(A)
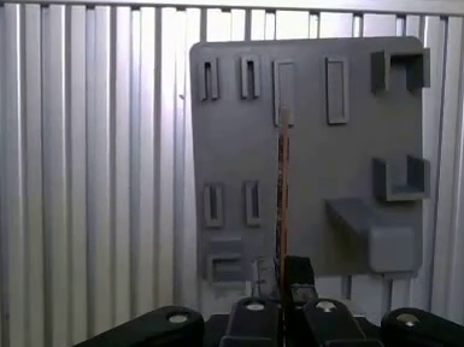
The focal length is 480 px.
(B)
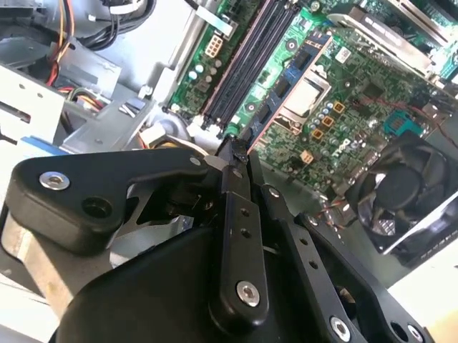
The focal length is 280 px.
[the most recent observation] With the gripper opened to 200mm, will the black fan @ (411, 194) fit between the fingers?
yes

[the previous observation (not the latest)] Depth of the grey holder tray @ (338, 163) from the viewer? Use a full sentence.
The camera sees the grey holder tray @ (338, 163) at a depth of 429mm.

